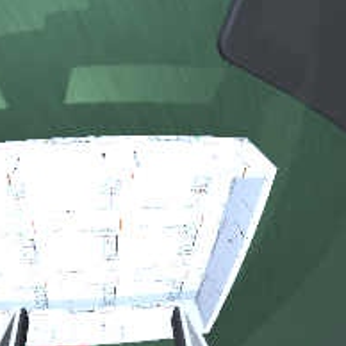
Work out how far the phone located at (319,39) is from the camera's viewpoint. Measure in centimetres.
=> 14.1 cm
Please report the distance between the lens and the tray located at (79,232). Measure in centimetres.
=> 17.0 cm
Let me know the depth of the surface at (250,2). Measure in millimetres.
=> 124 mm
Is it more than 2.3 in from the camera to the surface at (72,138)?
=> Yes
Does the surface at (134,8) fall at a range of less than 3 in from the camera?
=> No
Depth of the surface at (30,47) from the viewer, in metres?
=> 0.117 m
